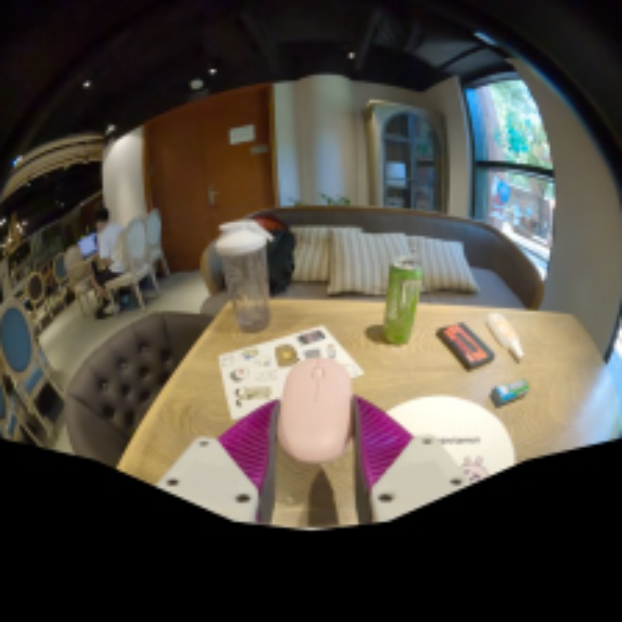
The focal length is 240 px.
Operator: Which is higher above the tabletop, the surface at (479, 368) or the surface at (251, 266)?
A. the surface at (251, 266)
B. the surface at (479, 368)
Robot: A. the surface at (251, 266)
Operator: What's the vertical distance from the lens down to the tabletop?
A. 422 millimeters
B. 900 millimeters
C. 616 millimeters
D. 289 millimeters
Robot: D. 289 millimeters
